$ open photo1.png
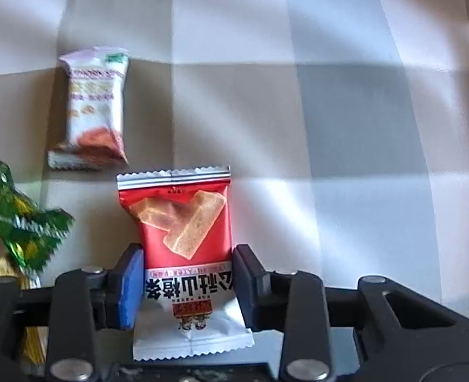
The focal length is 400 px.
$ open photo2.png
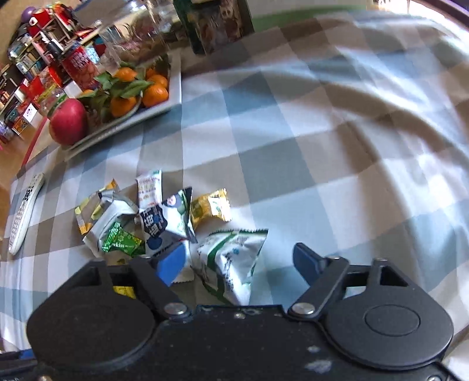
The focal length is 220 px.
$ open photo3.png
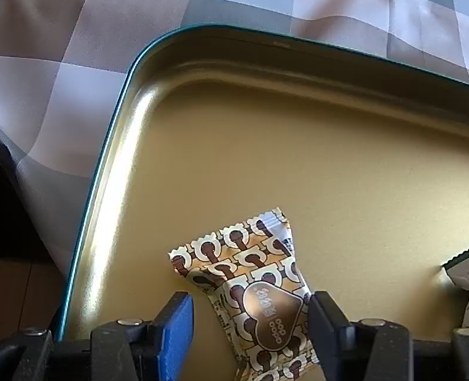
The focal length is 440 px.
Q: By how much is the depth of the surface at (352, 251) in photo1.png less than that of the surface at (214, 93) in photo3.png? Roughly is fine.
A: 0.04 m
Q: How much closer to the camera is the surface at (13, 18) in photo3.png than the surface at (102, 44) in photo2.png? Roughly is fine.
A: 1.30 m
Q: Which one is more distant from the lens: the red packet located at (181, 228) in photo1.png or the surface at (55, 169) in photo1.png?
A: the surface at (55, 169) in photo1.png
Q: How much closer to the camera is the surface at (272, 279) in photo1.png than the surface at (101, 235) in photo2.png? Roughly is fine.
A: 0.09 m
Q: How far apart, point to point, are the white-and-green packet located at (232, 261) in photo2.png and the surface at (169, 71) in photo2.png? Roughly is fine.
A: approx. 0.34 m
